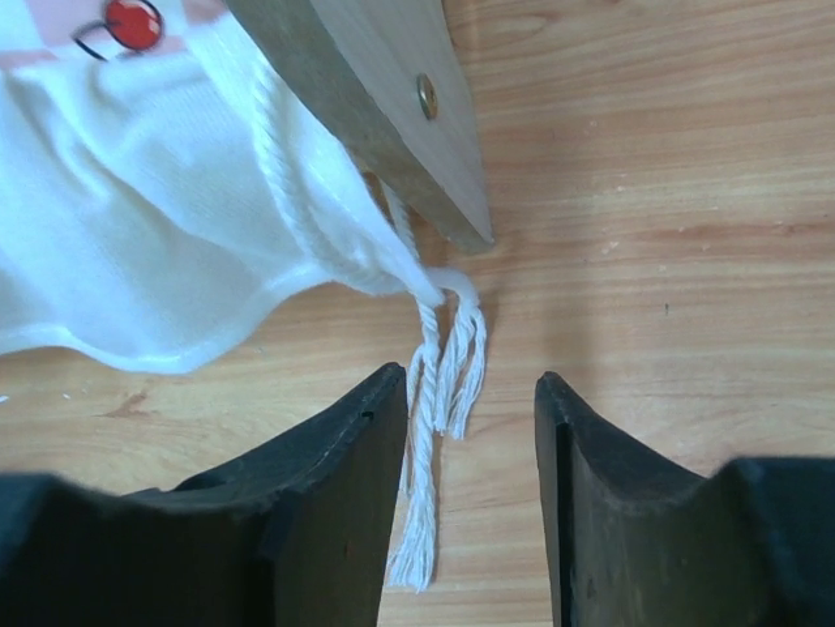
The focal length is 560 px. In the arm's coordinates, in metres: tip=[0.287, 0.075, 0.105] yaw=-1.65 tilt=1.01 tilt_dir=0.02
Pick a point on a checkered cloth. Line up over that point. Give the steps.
Checkered cloth: at (3, 33)
Spot straight below the gripper: (514, 379)
Gap right in the image ≈ -0.104 m
Gap up in the image ≈ 0.082 m
Image right, in the arm's axes = (cos(yaw), sin(yaw)) = (cos(-1.65), sin(-1.65)) = (-0.079, -0.997)
Image up, in the arm's axes = (-sin(yaw), cos(yaw)) = (0.997, -0.079)
Move = gap right × image right + gap up × image up = -0.104 × (-0.079, -0.997) + 0.082 × (0.997, -0.079) = (0.090, 0.097) m
Goal = tip + move = (0.287, 0.075) + (0.090, 0.097) = (0.377, 0.172) m
Length of the move = √(0.090² + 0.097²) = 0.132 m
Lined up already (within 0.02 m)? 0.132 ≥ 0.02, so no
